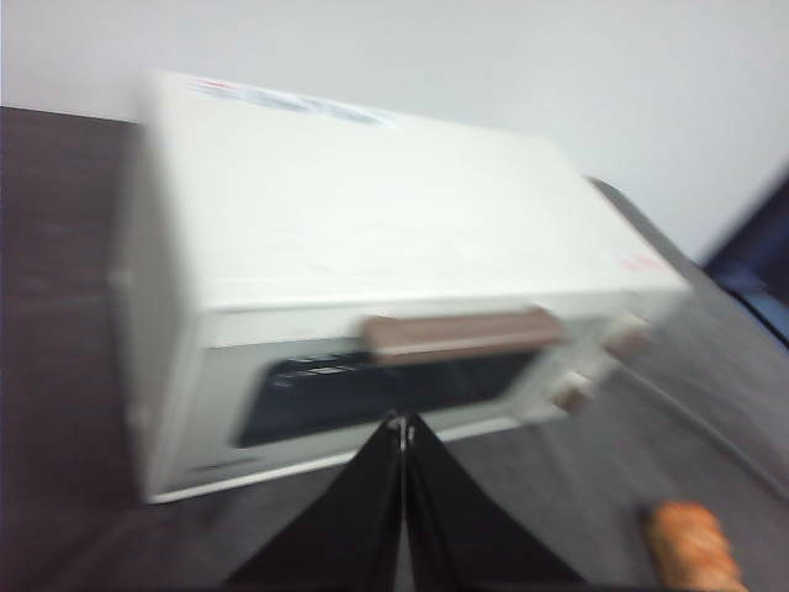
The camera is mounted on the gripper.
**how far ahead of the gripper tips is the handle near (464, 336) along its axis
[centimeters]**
16.9cm

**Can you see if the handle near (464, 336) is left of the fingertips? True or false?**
false

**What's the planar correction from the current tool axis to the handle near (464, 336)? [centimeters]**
3.1cm to the right / 5.4cm down

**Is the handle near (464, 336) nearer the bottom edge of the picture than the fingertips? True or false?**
false

